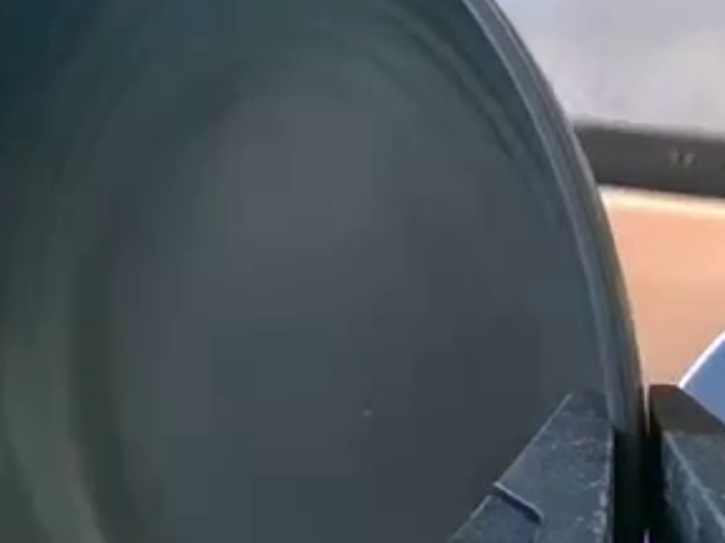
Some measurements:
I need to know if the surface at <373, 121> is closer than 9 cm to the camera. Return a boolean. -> false
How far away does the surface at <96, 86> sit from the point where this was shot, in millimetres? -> 196
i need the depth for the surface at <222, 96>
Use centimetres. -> 17.6
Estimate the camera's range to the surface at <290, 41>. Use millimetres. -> 159
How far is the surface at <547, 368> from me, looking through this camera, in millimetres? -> 124
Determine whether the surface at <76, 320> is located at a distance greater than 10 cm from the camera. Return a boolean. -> true
